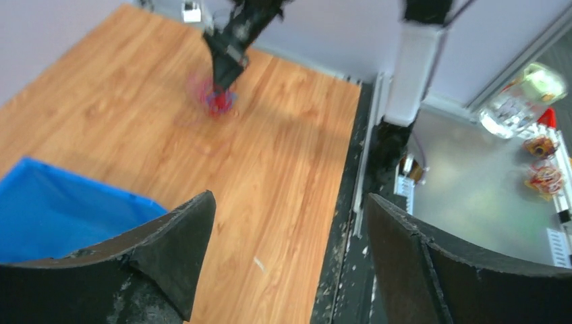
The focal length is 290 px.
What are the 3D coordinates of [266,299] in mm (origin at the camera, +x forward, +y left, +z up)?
(494, 42, -229)

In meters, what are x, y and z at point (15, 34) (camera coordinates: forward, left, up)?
(0.558, 0.533, 0.251)

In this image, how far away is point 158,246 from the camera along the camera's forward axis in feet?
0.283

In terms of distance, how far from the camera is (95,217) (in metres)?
0.498

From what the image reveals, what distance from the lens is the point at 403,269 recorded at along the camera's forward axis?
100mm

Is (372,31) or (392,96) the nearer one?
(392,96)

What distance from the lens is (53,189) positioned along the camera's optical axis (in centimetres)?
46.0

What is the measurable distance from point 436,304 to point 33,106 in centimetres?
78.0

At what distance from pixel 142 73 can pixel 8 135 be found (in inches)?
11.10

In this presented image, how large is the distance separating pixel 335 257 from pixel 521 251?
1.407 feet

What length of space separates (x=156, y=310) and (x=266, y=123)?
61.6 centimetres

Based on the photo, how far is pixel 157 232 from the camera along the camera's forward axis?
0.296 feet

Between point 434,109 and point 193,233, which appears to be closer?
point 193,233

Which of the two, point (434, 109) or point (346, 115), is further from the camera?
point (434, 109)

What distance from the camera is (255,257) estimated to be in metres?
0.526

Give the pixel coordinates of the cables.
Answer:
(217, 100)

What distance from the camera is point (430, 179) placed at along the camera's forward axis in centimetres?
68.9

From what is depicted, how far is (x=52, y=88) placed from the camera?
0.621 metres
